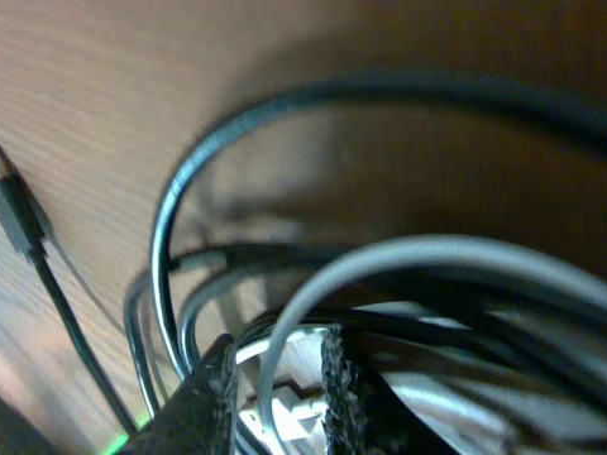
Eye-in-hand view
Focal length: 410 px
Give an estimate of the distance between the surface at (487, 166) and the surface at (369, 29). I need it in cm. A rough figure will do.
Roughly 3 cm in a straight line.
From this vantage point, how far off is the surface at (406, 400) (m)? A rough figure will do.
0.09 m from the camera.
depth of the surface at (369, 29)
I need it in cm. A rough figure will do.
The camera is 6 cm from the surface at (369, 29).
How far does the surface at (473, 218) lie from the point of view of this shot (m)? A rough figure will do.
Estimated at 0.07 m.
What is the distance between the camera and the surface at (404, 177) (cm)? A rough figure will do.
Estimated at 7 cm.
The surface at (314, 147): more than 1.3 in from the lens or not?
yes
